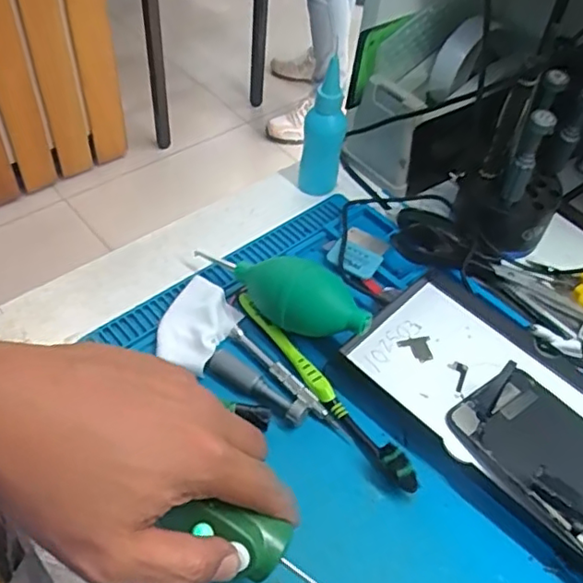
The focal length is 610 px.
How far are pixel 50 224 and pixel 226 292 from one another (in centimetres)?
131.6

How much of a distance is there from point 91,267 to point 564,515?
363 millimetres

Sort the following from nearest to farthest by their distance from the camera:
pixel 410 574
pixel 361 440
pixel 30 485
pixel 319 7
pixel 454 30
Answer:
pixel 30 485 < pixel 410 574 < pixel 361 440 < pixel 454 30 < pixel 319 7

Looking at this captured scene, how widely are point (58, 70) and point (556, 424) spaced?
140.9 cm

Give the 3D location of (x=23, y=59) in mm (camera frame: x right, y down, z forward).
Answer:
(-604, -523, 1378)

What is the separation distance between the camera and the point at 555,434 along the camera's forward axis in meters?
0.387

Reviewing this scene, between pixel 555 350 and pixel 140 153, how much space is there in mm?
1483

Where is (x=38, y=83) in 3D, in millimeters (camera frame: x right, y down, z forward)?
(-602, -494, 1453)

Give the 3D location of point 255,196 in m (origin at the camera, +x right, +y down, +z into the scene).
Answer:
(-0.031, -0.082, 0.531)

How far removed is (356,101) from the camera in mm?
549

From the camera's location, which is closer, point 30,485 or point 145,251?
point 30,485

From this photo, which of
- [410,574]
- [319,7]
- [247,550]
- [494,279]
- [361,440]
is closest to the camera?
[247,550]

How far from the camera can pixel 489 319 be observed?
0.451 meters

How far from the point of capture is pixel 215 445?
0.866 feet

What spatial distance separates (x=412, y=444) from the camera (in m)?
0.399

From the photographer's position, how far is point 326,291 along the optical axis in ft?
1.325

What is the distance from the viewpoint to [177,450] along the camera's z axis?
25.4 centimetres

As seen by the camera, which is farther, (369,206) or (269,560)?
(369,206)

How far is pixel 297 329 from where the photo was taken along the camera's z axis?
1.355ft

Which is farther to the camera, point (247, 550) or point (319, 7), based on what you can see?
point (319, 7)

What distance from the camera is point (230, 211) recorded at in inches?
20.52

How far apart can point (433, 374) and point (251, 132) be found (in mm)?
1545

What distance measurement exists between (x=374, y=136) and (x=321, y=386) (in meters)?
0.232
